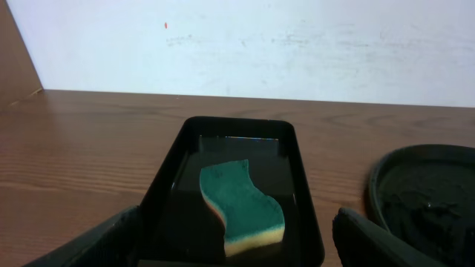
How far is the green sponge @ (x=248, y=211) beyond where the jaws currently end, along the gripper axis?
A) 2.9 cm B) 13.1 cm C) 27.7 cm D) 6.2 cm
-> B
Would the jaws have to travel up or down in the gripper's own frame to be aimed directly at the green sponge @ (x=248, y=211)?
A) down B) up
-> A
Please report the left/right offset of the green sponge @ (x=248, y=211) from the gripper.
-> right by 1.0 cm
